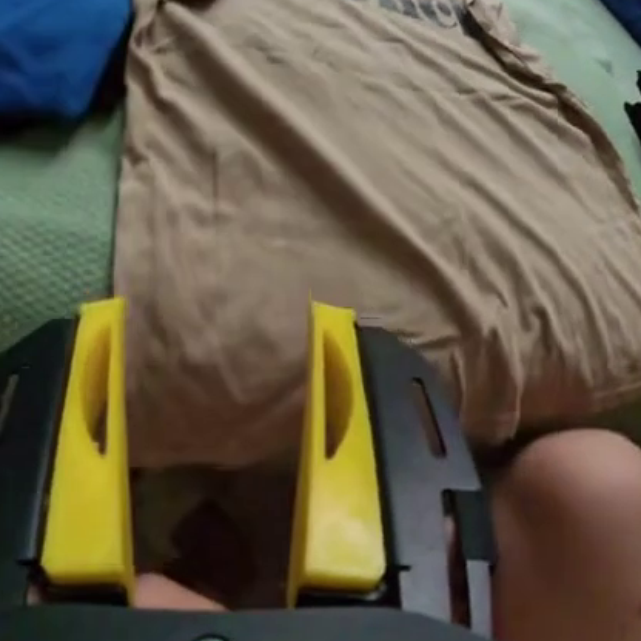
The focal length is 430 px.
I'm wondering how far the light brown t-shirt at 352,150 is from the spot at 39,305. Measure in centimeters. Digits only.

23.9

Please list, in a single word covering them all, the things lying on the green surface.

Clothes

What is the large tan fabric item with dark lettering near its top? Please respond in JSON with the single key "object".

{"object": "t-shirt"}

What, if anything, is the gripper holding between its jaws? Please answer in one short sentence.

The gripper is not holding anything.

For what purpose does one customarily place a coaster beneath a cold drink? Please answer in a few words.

To protect the table surface

